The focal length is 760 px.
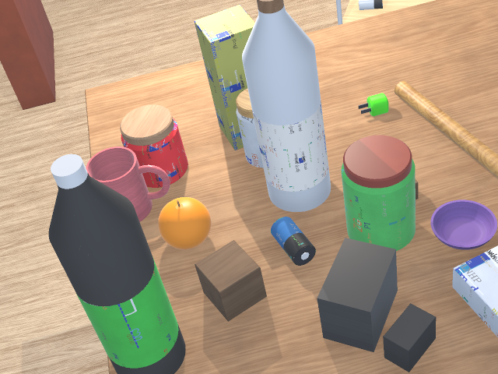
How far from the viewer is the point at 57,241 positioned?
0.73m

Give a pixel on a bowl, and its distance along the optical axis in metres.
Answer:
[464, 224], 0.976 metres

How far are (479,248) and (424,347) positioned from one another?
170 millimetres

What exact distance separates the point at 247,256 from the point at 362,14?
1238 mm

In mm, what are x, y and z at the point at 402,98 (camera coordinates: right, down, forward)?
(234, -134, 1162)

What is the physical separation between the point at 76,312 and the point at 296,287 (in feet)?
3.21

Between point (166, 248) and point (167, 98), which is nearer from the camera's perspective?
point (166, 248)

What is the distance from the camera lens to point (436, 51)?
1.25 metres

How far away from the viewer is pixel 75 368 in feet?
5.51

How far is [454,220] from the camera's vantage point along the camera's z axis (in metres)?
0.98

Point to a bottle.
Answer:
[113, 272]

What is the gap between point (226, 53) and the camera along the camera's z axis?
1.04 metres

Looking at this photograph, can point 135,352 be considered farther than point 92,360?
No

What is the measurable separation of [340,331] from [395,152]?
220 millimetres

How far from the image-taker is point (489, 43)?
49.07 inches

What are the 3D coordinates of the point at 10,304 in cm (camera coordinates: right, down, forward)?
(-57.6, 28.3, 184.4)

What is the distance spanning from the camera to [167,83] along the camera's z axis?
130.8cm

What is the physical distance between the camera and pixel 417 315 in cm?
84.4

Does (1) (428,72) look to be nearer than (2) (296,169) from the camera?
No
